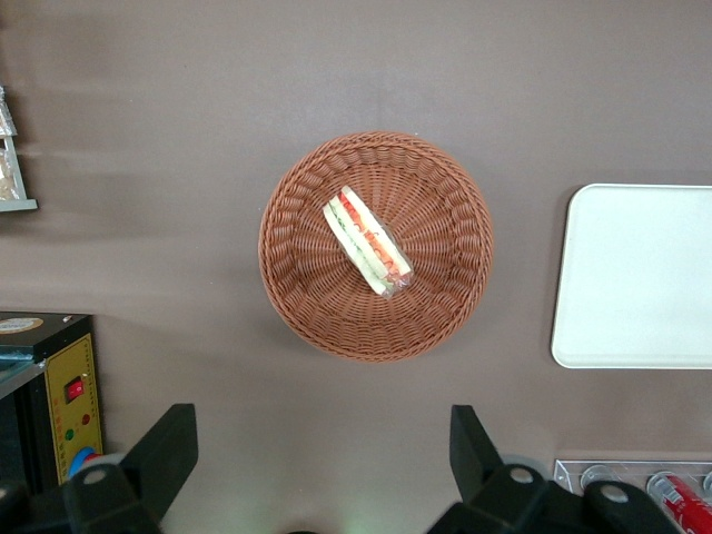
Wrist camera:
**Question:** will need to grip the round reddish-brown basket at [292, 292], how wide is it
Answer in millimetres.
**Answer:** 290 millimetres

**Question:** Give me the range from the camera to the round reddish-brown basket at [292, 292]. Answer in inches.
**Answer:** 22.4 inches from the camera.

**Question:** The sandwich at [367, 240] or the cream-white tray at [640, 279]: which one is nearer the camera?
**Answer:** The sandwich is closest.

